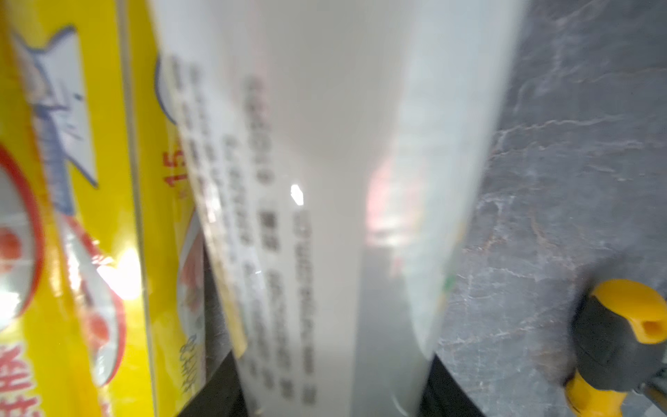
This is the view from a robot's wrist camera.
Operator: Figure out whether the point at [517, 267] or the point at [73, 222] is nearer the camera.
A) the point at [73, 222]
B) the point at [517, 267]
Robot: A)
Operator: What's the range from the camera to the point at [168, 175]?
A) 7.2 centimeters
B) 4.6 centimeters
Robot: A)
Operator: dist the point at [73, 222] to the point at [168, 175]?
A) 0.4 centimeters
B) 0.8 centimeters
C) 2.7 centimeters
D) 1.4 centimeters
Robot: C)
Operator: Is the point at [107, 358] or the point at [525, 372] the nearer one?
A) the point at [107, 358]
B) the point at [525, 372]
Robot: A)
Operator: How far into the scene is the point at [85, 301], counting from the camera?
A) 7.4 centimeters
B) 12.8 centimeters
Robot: A)
